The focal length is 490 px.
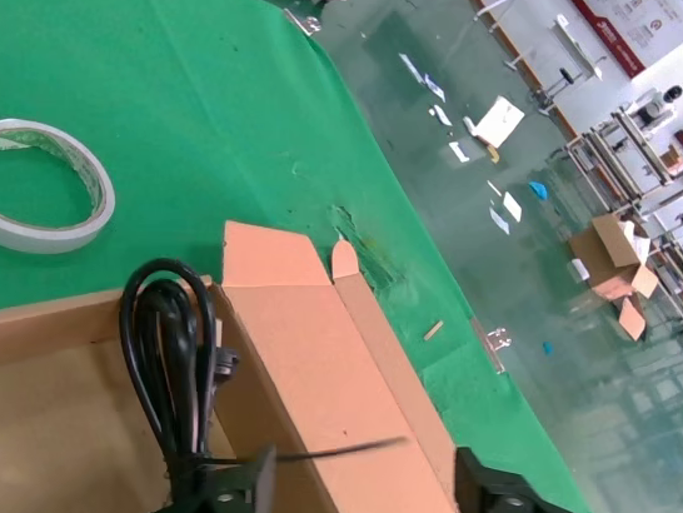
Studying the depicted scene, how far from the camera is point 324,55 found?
2.412ft

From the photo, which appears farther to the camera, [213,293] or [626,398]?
[626,398]

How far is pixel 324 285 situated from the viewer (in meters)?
0.440

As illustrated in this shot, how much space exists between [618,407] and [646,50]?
16.830 ft

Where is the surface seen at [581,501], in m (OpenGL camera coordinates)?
(0.285, -0.291, -0.569)

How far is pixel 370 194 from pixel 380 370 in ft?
0.813

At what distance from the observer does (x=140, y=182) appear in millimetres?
369

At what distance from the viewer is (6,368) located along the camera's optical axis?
24.2 cm

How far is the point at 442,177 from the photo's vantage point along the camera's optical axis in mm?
3153

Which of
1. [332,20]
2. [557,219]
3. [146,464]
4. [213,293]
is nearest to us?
[146,464]

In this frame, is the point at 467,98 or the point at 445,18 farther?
the point at 445,18

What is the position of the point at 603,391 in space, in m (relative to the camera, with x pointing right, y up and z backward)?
(1.758, -0.904, -3.242)

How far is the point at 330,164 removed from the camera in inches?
22.92

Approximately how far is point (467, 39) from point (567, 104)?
196.8 centimetres

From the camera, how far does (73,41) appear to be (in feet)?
1.308

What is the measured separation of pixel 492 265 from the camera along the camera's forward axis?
298.2 centimetres

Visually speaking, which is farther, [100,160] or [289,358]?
[100,160]

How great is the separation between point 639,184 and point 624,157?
395 millimetres

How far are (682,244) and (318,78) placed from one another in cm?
689.5

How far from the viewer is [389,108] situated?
3163 mm

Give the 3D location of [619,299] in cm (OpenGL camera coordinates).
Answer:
(235.3, -36.7, -411.7)

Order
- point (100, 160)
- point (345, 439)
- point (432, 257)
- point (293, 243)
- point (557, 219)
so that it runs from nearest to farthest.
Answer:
1. point (345, 439)
2. point (100, 160)
3. point (293, 243)
4. point (432, 257)
5. point (557, 219)

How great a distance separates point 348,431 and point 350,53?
10.520 feet
